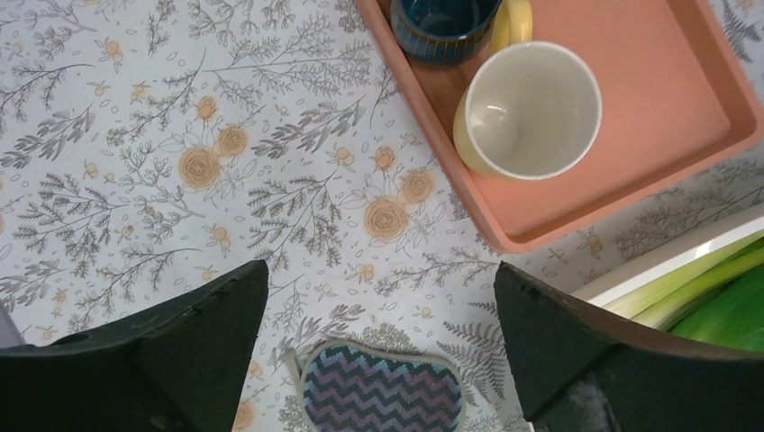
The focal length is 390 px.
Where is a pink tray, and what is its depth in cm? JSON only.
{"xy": [667, 89], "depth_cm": 32.0}
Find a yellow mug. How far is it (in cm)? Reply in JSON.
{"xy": [532, 108], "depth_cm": 29.3}
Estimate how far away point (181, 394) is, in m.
0.09
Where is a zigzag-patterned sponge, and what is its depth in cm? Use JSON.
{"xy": [377, 391], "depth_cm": 34.5}
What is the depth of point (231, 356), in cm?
11.4
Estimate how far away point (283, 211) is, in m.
0.36
